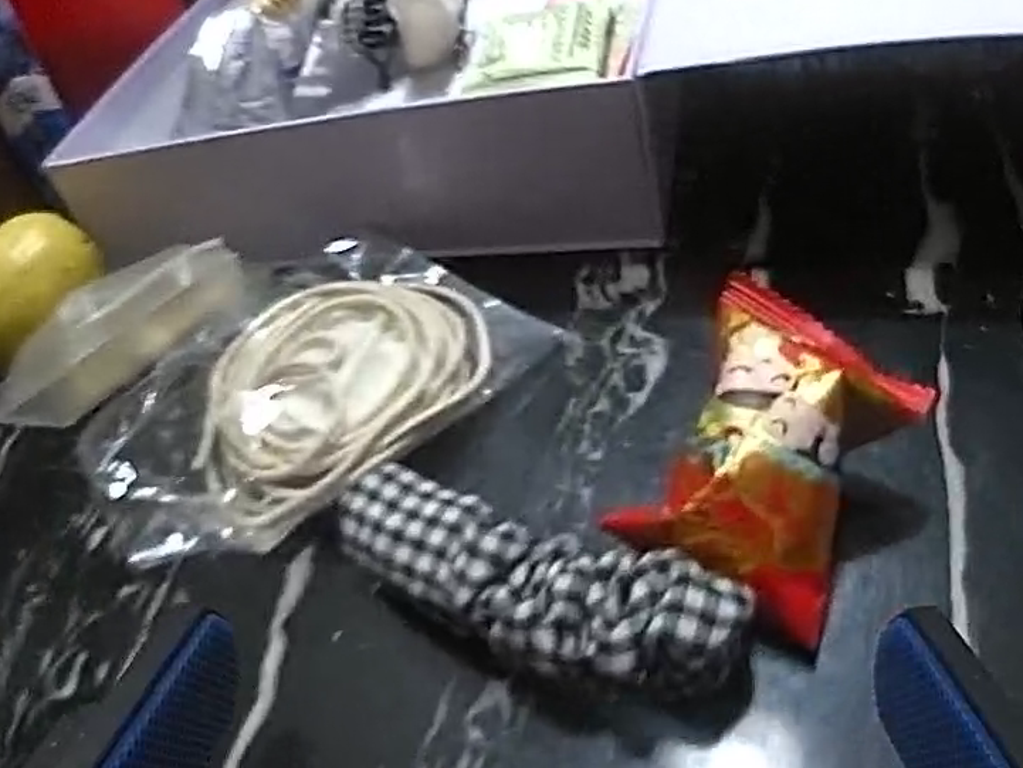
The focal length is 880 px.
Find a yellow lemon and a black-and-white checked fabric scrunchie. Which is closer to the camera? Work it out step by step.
Yellow lemon: pixel (27, 259), depth ≈ 25.7 cm
Black-and-white checked fabric scrunchie: pixel (563, 611), depth ≈ 15.6 cm
Comparison: 15.6 < 25.7
Answer: black-and-white checked fabric scrunchie
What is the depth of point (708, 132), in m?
0.303
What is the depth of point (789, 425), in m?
0.166
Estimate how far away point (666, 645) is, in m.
0.147
